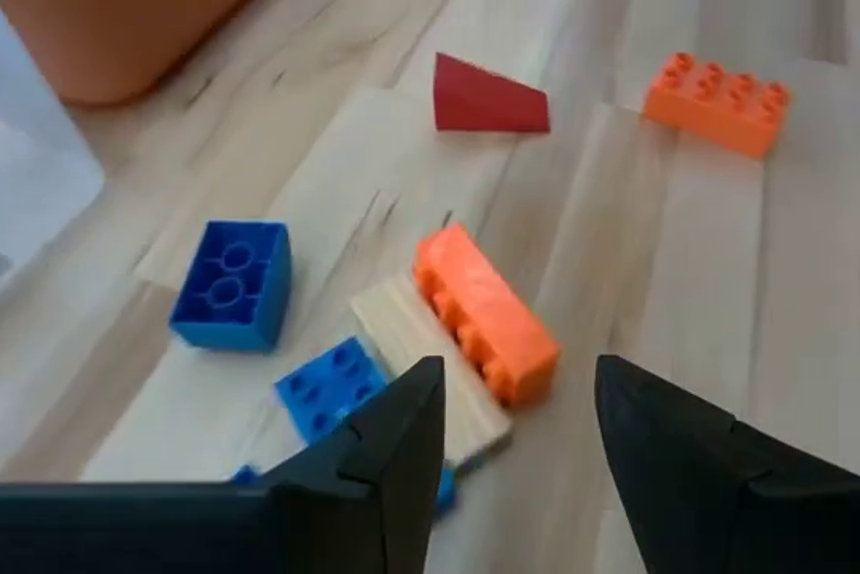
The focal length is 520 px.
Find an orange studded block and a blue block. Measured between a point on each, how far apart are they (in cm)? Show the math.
Orange studded block: at (507, 343), depth ≈ 17.2 cm
Blue block: at (228, 316), depth ≈ 19.2 cm
Difference across the image ≈ 10.3 cm
Depth difference = 19.2 − 17.2 = 2.0 cm
Distance = √(difference across the image² + depth difference²) = √(10.3² + 2.0²) = 10.5 cm
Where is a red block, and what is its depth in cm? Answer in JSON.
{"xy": [486, 102], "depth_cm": 26.0}
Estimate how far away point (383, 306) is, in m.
0.20
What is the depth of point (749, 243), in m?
0.23
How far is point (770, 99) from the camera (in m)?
0.25
